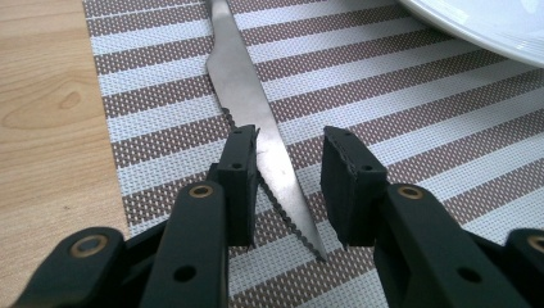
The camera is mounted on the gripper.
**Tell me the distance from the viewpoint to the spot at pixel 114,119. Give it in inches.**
Approx. 4.4 in

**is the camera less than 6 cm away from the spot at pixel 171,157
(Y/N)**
N

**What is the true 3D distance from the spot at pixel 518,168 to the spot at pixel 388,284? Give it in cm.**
Approx. 11.1 cm

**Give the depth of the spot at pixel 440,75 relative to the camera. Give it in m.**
Approx. 0.150 m

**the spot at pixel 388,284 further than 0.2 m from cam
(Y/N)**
N

